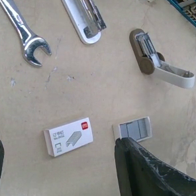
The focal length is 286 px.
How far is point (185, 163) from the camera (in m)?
0.449
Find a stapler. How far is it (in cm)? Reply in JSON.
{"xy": [80, 0], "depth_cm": 33.6}
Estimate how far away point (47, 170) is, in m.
0.323
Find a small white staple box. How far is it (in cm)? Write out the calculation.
Location: (69, 137)
Edge pixels: (46, 145), (91, 130)
Apparent span = sqrt((91 - 46)^2 + (145 - 130)^2) = 47 px
Physical span: about 5.6 cm
Depth = focal length * physical span / apparent span = 286 * 5.6 / 47 = 34.1 cm
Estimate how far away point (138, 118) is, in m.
0.403
